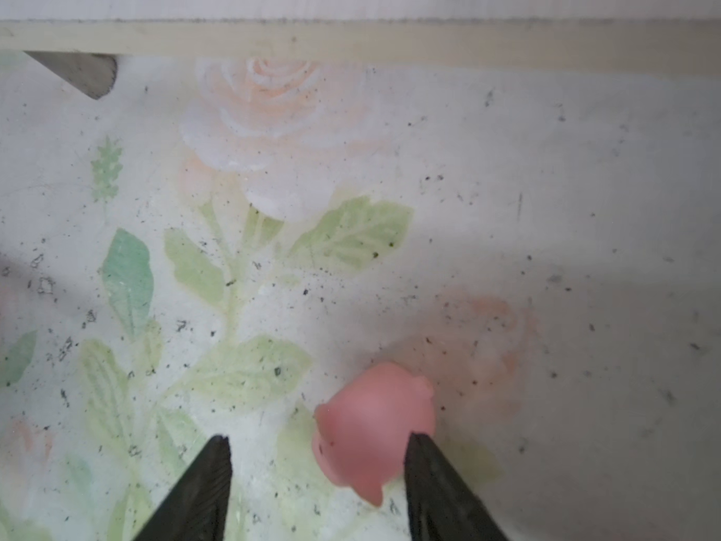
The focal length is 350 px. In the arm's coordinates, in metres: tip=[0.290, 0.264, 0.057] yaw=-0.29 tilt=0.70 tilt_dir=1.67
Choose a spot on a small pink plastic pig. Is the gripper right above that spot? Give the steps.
Small pink plastic pig: pixel (368, 420)
Going straight down, the gripper lands at: (335, 430)
Offset right in the picture ≈ 0.010 m
Offset up in the picture ≈ 0.004 m
Picture right, in the arm's axes = (cos(yaw), sin(yaw)) = (cos(-0.29), sin(-0.29)) = (0.958, -0.286)
Picture up, in the arm's axes = (-sin(yaw), cos(yaw)) = (0.286, 0.958)
Move = offset right * picture right + offset up * picture up = 0.010 * (0.958, -0.286) + 0.004 * (0.286, 0.958) = (0.011, 0.001) m
Target = tip + move = (0.290, 0.264) + (0.011, 0.001) = (0.301, 0.265) m
Distance to move = sqrt(0.011^2 + 0.001^2) = 0.011 m
Lined up (within 0.02 m)? 0.011 < 0.02, so yes
